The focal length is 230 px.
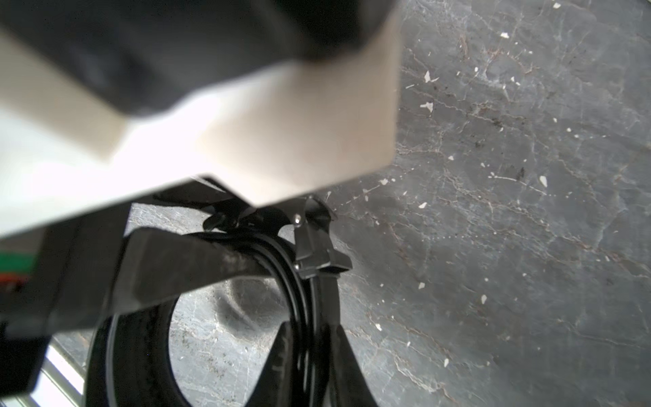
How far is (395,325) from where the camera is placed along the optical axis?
0.19m

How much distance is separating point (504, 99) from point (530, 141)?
4.0 cm

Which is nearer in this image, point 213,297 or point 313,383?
point 313,383

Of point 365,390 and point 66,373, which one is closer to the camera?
point 365,390

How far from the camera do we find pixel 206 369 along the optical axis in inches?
7.38

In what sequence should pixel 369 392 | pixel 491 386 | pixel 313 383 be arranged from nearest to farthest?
pixel 369 392, pixel 313 383, pixel 491 386

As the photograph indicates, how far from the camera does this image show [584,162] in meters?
0.19

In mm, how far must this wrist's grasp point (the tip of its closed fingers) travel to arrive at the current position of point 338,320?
11

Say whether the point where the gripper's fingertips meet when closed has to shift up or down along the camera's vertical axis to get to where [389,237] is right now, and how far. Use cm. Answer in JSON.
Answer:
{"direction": "up", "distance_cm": 2.4}

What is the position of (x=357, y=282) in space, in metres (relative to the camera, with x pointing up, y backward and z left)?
(-0.060, -0.189, -0.035)

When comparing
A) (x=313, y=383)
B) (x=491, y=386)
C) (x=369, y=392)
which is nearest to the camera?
(x=369, y=392)

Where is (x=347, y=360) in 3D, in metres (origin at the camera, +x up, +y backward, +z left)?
(-0.046, -0.072, -0.010)

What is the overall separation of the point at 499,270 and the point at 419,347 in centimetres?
8.8

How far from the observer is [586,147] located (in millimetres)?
191

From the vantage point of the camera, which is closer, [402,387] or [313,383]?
[313,383]

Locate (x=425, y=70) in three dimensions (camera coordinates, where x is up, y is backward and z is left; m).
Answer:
(0.109, -0.199, -0.096)

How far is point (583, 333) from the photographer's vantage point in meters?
0.18

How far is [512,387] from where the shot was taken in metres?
0.18

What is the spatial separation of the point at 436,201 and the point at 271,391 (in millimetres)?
180

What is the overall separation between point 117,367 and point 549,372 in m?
0.29

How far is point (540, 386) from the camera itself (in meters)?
0.18

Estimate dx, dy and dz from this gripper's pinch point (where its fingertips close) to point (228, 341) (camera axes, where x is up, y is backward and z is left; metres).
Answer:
(-0.055, -0.093, 0.073)

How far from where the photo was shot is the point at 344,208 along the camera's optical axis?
0.633 ft

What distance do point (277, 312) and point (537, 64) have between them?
29.7cm

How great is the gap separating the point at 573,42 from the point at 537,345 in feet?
0.79

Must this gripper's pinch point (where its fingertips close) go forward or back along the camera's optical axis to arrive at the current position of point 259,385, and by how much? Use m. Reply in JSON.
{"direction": "back", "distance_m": 0.034}

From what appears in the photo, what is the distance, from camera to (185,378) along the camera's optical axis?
187 mm
